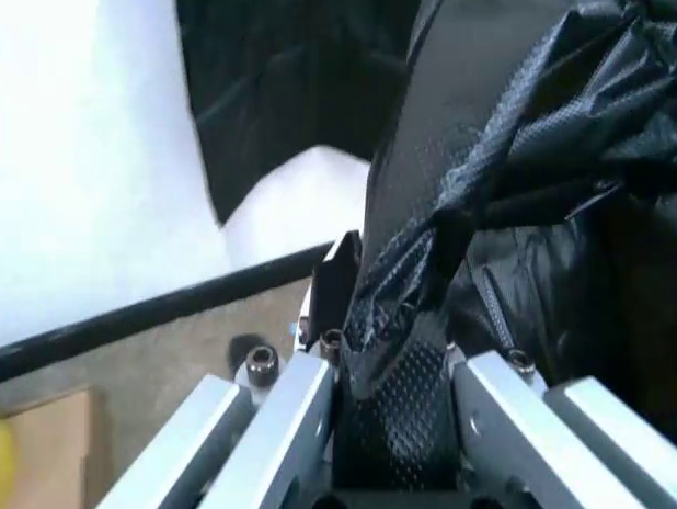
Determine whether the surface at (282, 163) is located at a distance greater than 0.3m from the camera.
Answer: yes
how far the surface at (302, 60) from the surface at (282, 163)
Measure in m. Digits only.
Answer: 0.113
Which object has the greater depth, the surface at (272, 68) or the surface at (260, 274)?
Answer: surface at (260, 274)
